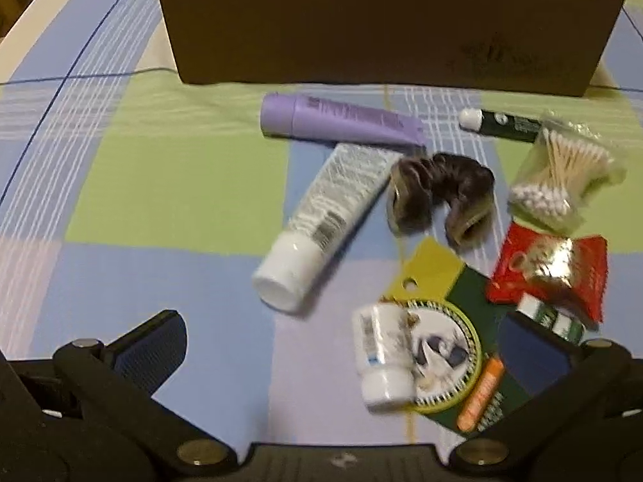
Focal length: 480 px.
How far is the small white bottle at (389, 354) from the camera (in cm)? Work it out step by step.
Real size ~ 2.6 cm
Opposite edges: (356, 358), (411, 353)
Apparent size = sqrt((411 - 356)**2 + (358 - 353)**2) = 55 px
Distance from the camera = focal length * real size / apparent size = 480 * 2.6 / 55 = 22.7 cm
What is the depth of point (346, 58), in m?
0.345
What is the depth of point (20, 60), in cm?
39.3
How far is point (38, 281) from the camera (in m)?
0.254
